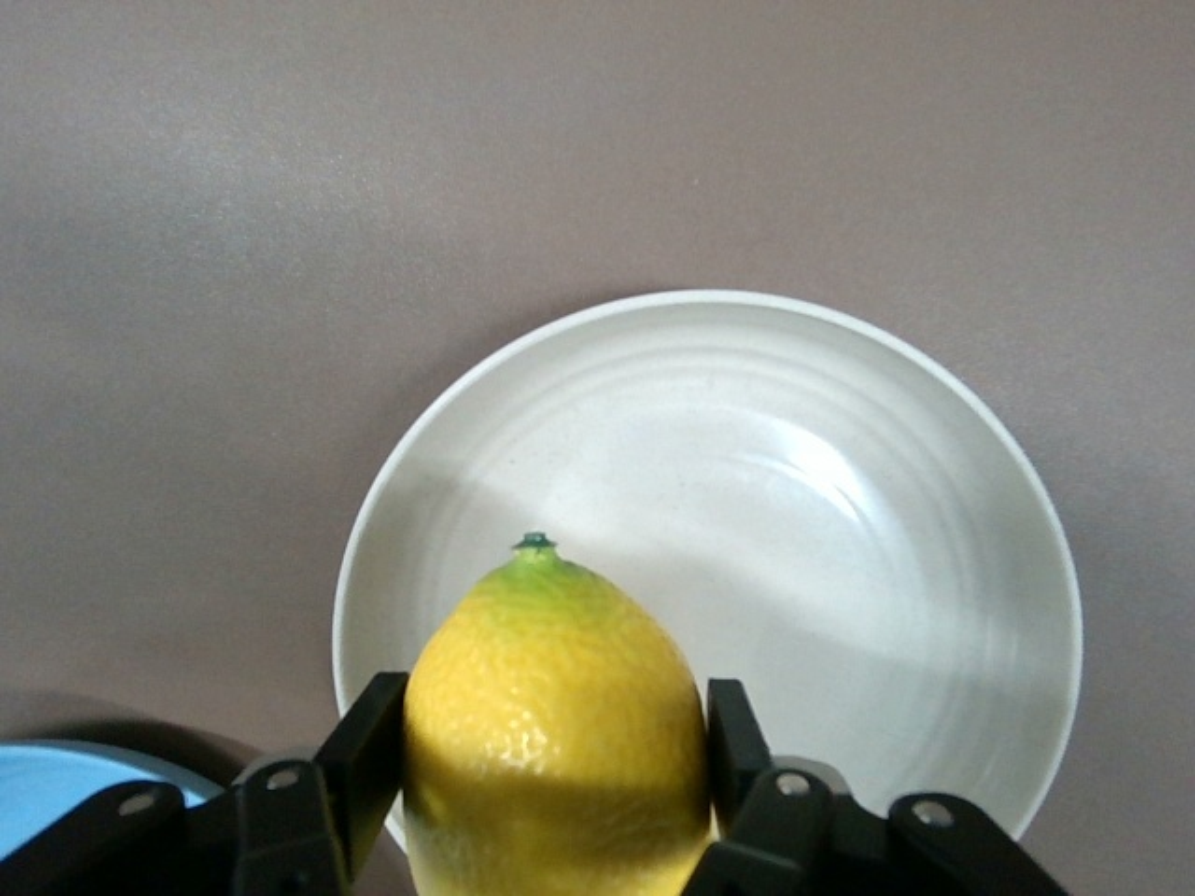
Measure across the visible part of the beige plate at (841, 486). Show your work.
Real span ≈ 18.6 cm
Opposite edges: (379, 470), (1080, 602)
Apparent span = √((1080 - 379)² + (602 - 470)²) = 713 px
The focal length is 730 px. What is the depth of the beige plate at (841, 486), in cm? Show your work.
Distance from the camera = focal length · real span / apparent span = 730 · 18.6 / 713 = 19.0 cm
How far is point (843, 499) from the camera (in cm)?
20.3
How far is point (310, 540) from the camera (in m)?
0.218
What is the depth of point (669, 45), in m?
0.192
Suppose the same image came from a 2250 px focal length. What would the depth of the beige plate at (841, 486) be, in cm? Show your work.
Distance from the camera = focal length · real span / apparent span = 2250 · 18.6 / 713 = 58.7 cm
